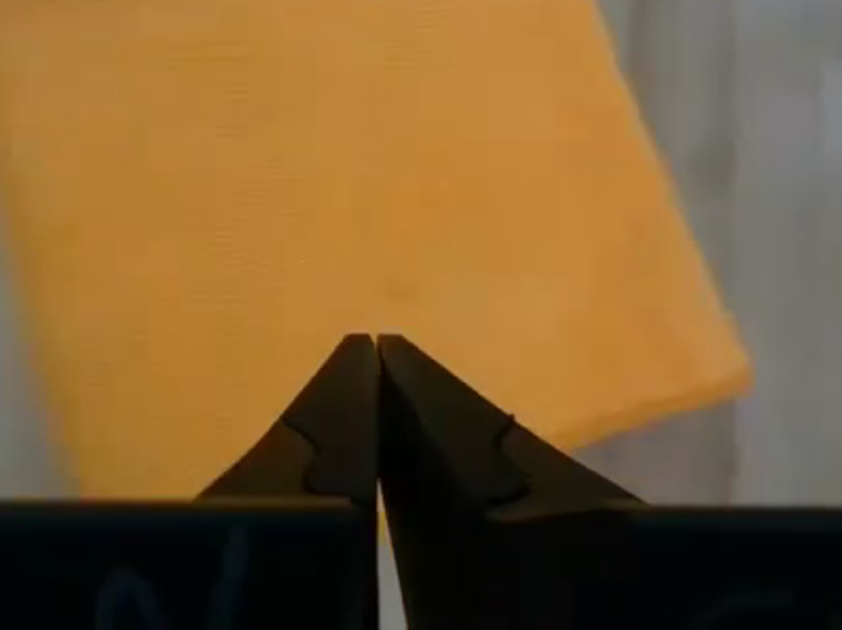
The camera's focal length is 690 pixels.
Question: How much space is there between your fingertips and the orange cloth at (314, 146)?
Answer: 10.0 cm

